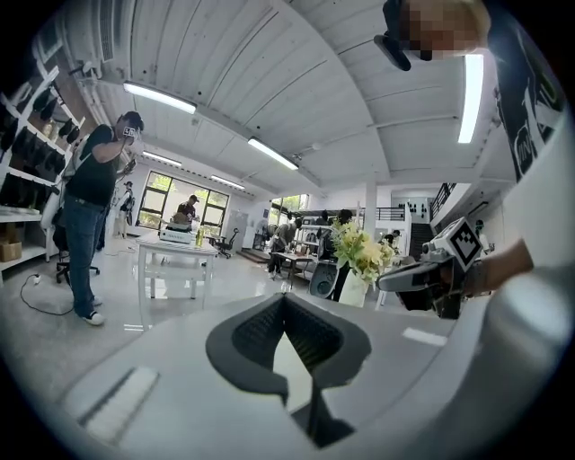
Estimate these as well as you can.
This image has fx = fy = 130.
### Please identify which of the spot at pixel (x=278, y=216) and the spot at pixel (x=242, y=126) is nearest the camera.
The spot at pixel (x=242, y=126), it seems.

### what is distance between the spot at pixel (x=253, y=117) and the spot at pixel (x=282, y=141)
Around 0.81 m.

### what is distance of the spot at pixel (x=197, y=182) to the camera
4.71 m from the camera.

